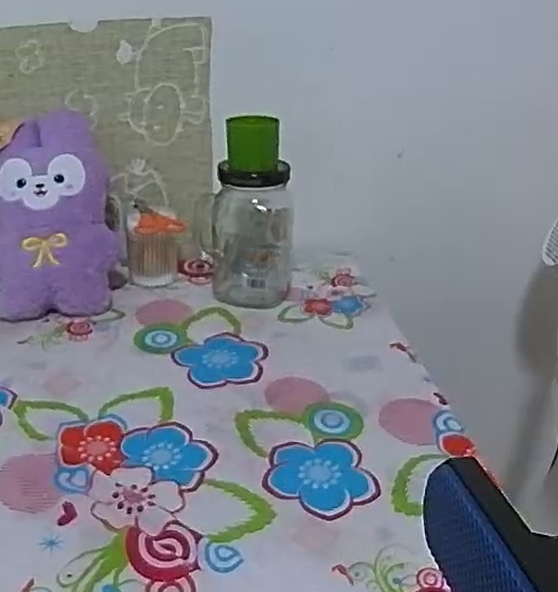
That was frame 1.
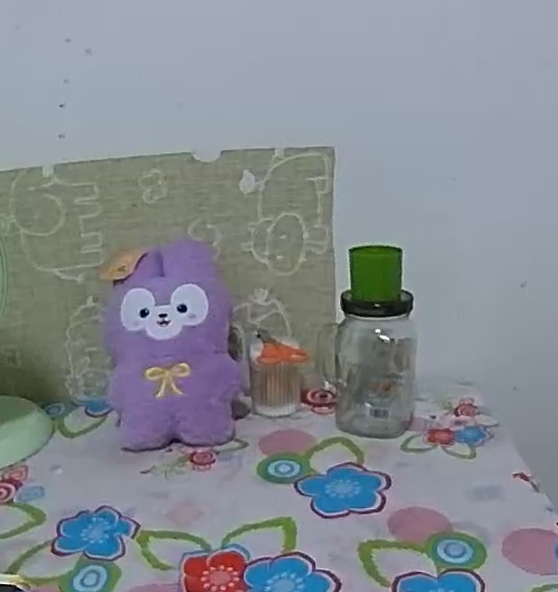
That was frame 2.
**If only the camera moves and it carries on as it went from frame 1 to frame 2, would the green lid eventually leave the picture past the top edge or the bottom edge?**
the bottom edge

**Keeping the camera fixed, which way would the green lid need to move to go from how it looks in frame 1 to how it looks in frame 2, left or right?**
right

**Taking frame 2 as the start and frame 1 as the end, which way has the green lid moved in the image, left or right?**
left

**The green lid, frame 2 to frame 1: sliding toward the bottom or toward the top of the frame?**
toward the top

